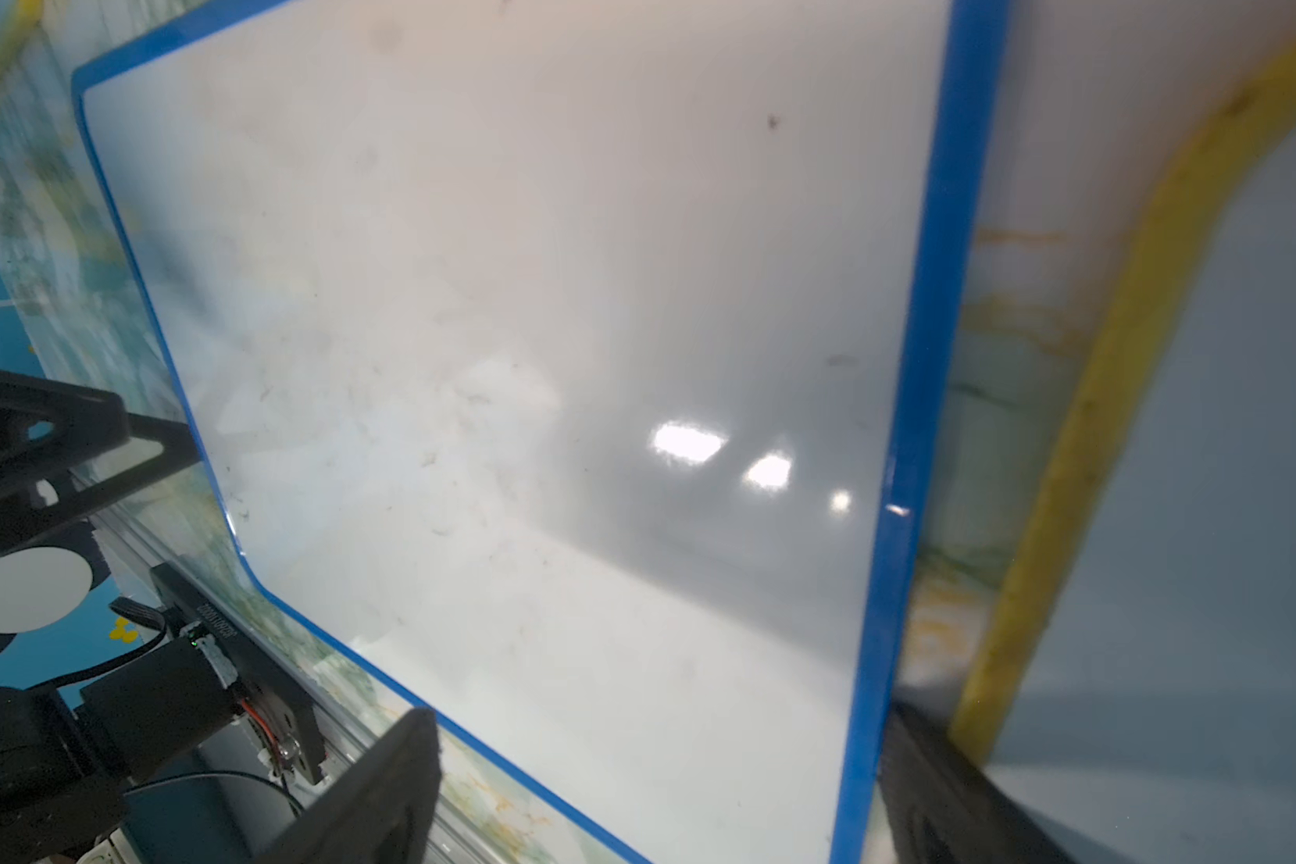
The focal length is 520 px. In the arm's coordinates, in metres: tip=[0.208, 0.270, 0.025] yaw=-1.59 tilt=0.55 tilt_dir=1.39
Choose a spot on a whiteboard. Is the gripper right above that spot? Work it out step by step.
Whiteboard: at (531, 251)
Going straight down, the gripper lands at: (694, 656)
Error right in the image ≈ -0.035 m
Error up in the image ≈ 0.076 m
Image right, in the arm's axes = (cos(yaw), sin(yaw)) = (cos(-1.59), sin(-1.59)) = (-0.019, -1.000)
Image up, in the arm's axes = (-sin(yaw), cos(yaw)) = (1.000, -0.019)
Move = error right * image right + error up * image up = -0.035 * (-0.019, -1.000) + 0.076 * (1.000, -0.019) = (0.077, 0.034) m
New position = tip + move = (0.208, 0.270) + (0.077, 0.034) = (0.285, 0.304) m
Distance to move = sqrt(0.077^2 + 0.034^2) = 0.084 m
Lined up (within 0.02 m)? 0.084 >= 0.02, so no
